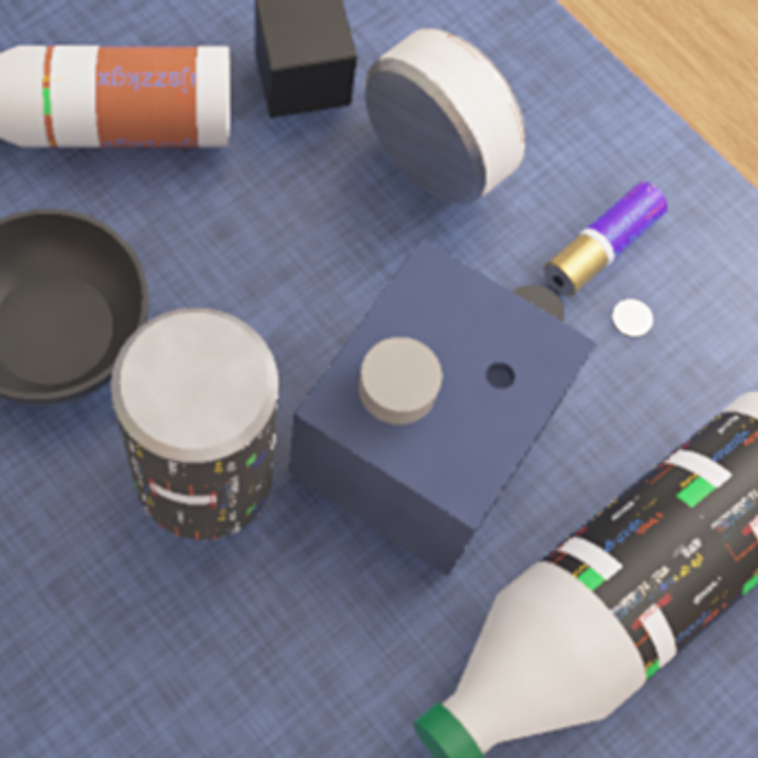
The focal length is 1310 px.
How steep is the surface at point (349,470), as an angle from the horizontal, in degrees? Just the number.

90

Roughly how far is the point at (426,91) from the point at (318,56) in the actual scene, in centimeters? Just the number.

8

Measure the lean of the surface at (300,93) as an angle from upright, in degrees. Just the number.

0

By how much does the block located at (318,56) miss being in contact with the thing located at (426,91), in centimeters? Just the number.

1

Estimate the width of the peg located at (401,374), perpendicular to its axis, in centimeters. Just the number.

3

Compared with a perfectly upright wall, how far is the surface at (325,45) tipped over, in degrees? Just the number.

90

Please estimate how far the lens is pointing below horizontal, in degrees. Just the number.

67

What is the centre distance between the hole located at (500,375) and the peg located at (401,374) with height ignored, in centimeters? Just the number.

4

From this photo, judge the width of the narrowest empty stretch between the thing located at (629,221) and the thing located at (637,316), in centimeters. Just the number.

2

